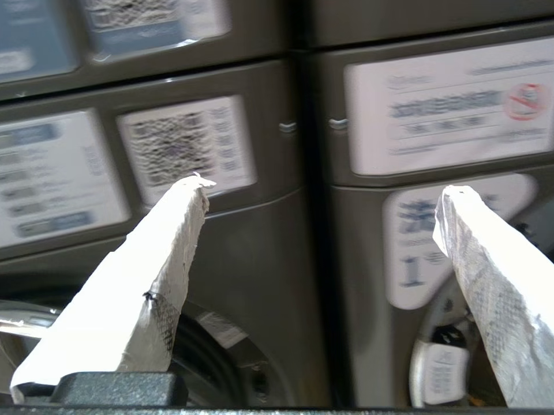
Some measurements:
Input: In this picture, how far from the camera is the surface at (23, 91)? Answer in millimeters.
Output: Approximately 285 mm
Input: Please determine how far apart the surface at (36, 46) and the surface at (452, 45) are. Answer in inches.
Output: Approximately 12.2 in
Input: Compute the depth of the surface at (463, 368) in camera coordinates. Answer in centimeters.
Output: Approximately 45.0 cm
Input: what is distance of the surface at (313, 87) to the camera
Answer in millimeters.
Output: Approximately 334 mm
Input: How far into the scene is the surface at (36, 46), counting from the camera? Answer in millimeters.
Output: Approximately 273 mm
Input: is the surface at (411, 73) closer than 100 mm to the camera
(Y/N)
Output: N
